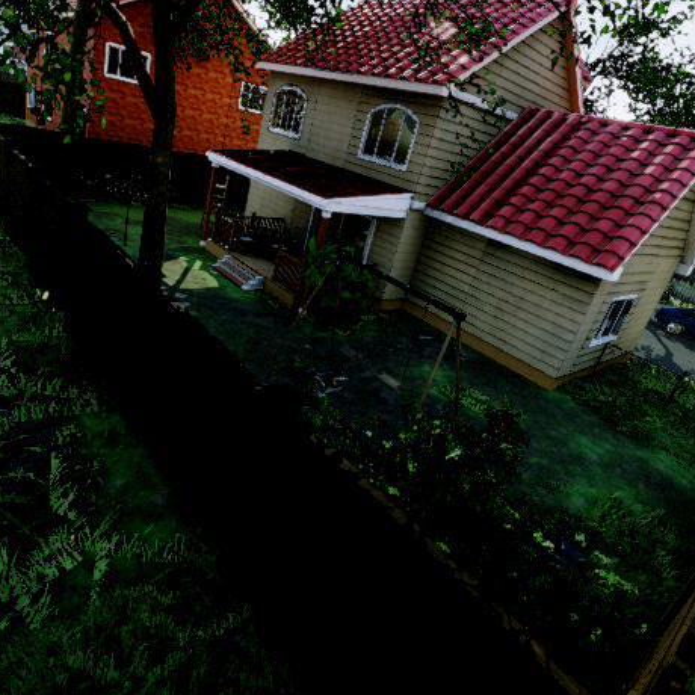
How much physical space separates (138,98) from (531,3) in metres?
17.2

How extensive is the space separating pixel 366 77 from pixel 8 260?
10685mm

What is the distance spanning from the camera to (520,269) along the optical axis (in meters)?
12.7

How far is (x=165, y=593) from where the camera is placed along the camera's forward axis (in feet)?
16.0

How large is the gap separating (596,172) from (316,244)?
285 inches

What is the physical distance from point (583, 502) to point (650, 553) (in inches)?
41.4

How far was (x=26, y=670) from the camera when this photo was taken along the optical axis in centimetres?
415

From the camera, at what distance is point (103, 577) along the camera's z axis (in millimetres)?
5019

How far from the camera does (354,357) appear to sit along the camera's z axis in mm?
9652

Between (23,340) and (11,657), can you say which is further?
(23,340)

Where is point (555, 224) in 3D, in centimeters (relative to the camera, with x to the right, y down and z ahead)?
(498, -304, 1190)

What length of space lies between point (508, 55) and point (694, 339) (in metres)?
15.7

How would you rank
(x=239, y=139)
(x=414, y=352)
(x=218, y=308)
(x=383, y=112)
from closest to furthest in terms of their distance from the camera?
1. (x=218, y=308)
2. (x=414, y=352)
3. (x=383, y=112)
4. (x=239, y=139)

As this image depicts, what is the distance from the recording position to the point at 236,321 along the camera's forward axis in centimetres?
1141

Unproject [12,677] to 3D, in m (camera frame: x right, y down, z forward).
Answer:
(-2.82, 2.75, 4.08)

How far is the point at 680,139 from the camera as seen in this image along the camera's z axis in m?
12.2

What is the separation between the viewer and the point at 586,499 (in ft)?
28.1

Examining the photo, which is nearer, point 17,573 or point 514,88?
point 17,573

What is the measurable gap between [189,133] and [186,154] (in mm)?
5648

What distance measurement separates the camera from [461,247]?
45.1 ft

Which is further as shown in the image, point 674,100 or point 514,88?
point 674,100

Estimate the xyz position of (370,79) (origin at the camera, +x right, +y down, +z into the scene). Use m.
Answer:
(0.64, -7.65, 13.24)

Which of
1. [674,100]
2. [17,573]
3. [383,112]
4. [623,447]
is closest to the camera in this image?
[17,573]
